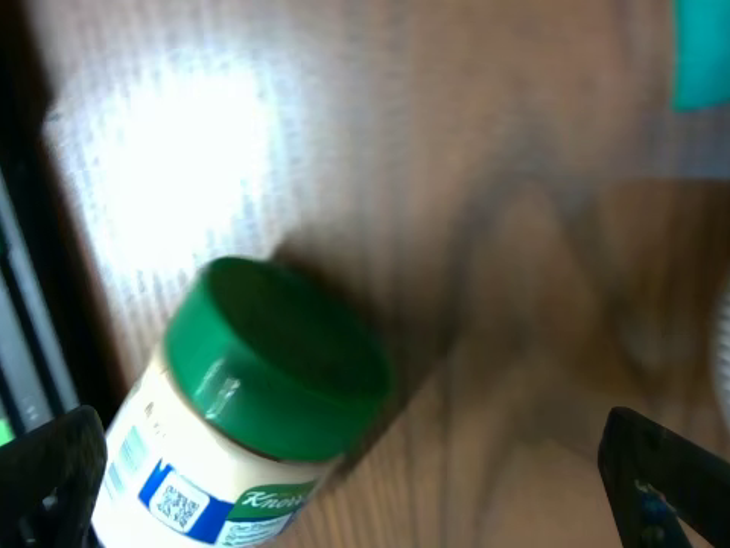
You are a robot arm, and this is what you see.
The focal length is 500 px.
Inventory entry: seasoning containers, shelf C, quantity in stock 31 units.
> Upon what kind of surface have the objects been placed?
A brown wood-grained surface
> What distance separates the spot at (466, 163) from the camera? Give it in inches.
6.4 inches.
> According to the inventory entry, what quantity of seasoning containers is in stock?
31 units
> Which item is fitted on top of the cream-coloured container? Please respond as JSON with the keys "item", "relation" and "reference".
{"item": "green lid", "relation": "on", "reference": "cream-coloured container"}
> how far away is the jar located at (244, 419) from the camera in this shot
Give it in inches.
4.7 inches.
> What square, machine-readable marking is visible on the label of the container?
A QR code is printed on the label.
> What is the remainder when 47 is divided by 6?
The remainder when 47 is divided by 6 is 5.
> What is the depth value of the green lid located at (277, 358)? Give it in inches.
4.9 inches.
